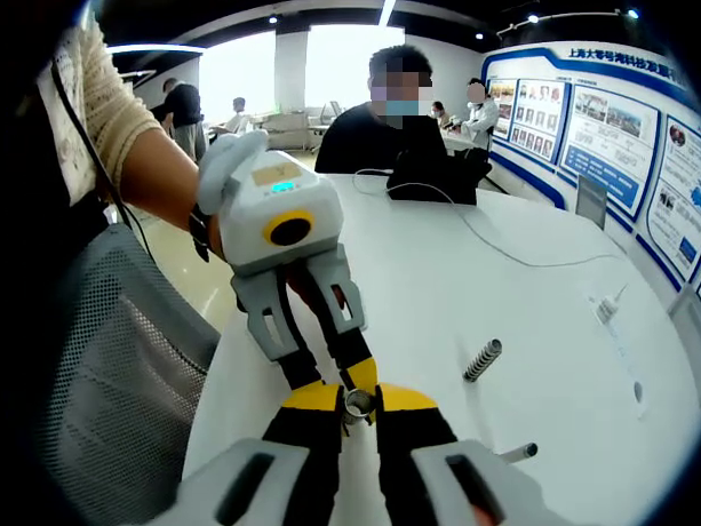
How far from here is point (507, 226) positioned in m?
0.461

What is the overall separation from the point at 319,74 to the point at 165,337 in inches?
178.42

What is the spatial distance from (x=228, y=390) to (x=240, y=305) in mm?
104

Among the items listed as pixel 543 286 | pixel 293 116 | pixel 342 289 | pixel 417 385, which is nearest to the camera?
pixel 342 289

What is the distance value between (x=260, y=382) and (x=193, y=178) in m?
0.210

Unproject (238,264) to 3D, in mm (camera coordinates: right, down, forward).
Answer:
(-67, 1, 134)

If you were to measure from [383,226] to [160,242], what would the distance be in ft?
7.469

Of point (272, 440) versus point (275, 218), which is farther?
point (275, 218)

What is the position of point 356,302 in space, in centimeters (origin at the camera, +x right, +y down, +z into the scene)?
(0.4, 2.7, 16.5)

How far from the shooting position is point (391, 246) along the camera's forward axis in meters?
0.373

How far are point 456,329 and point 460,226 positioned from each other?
262 millimetres

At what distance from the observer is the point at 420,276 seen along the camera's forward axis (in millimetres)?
319

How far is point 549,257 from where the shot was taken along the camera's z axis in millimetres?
376

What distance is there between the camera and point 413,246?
37.7cm

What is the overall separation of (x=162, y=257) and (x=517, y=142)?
424.5 centimetres

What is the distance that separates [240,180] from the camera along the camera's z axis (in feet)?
0.366

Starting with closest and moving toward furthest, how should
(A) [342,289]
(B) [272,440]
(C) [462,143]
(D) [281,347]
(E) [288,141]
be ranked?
1. (B) [272,440]
2. (D) [281,347]
3. (A) [342,289]
4. (C) [462,143]
5. (E) [288,141]

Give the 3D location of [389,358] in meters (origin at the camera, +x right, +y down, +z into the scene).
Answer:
(0.038, 0.093, 0.220)

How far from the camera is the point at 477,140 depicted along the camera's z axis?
74.02 inches

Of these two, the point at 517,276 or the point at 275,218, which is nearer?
the point at 275,218

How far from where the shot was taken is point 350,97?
11.420 ft

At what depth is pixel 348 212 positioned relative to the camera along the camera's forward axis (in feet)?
1.526
